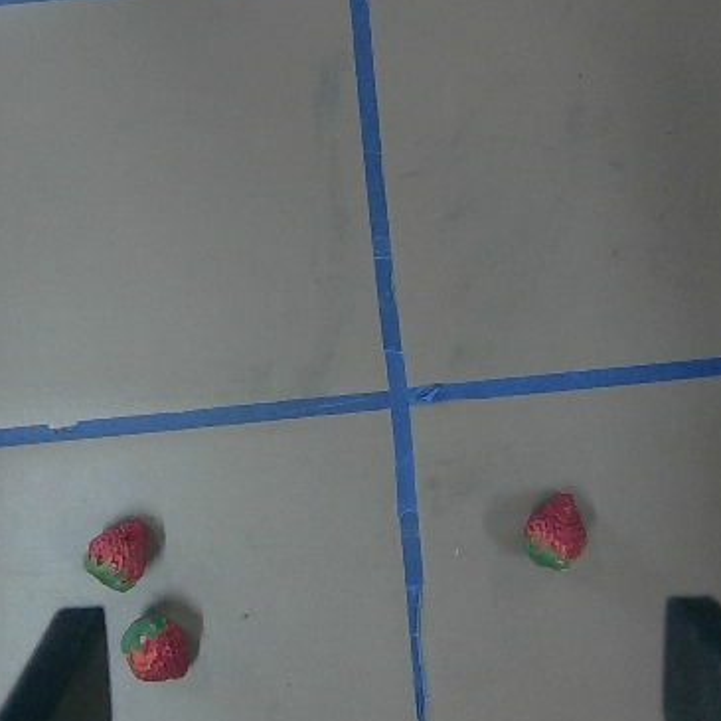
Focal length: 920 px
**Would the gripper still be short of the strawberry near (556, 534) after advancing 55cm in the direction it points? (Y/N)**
N

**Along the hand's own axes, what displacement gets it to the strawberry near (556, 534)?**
right 10.9cm, then down 9.5cm, then forward 29.9cm

